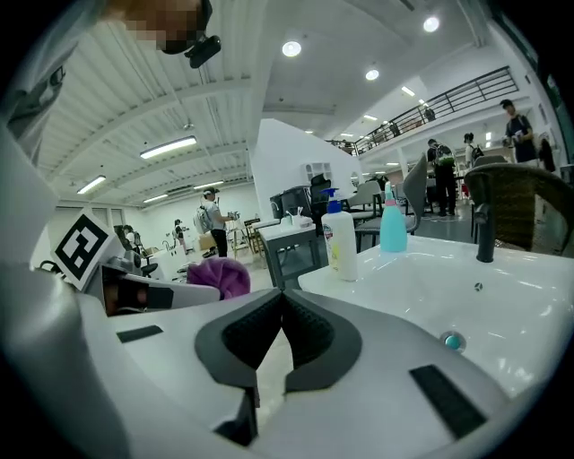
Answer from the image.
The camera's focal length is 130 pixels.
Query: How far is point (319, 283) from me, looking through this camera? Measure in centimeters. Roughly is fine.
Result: The z-distance from the camera to point (319, 283) is 28 centimeters.
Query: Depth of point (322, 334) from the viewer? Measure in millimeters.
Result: Point (322, 334) sits 61 millimeters from the camera.
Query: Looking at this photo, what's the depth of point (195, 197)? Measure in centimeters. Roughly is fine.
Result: Point (195, 197) is at a depth of 423 centimeters.
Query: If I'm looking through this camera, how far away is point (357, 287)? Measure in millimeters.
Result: Measured from the camera, point (357, 287) is 233 millimeters away.
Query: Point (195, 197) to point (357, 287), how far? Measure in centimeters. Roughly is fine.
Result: In the real scene, point (195, 197) and point (357, 287) are separated by 529 centimeters, point to point.
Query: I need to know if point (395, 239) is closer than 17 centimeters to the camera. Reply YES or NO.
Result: NO
